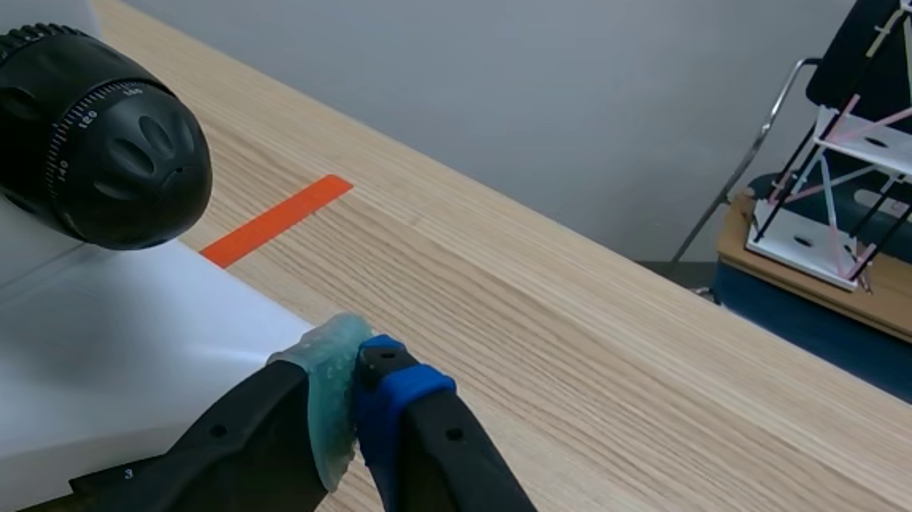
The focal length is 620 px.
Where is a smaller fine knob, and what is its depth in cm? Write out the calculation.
Location: (151, 154)
Edges: (35, 218), (135, 63)
Span in the image = sqrt((135 - 35)^2 + (218 - 63)^2) = 184 px
True span: about 5.1 cm
Depth = focal length * true span / span in the image = 620 * 5.1 / 184 = 17.2 cm
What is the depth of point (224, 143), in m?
0.41
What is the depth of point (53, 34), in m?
0.17
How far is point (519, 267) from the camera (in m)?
0.36
